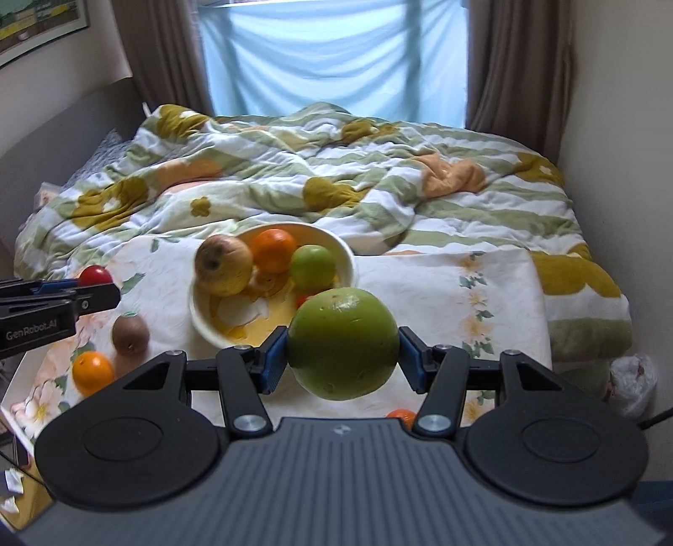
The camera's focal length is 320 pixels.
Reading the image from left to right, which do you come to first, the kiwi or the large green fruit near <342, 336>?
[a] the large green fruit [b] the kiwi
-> b
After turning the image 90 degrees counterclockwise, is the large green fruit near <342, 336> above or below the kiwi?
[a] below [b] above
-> b
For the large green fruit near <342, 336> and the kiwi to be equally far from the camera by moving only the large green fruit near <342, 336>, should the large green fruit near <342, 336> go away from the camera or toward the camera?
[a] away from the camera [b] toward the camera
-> a
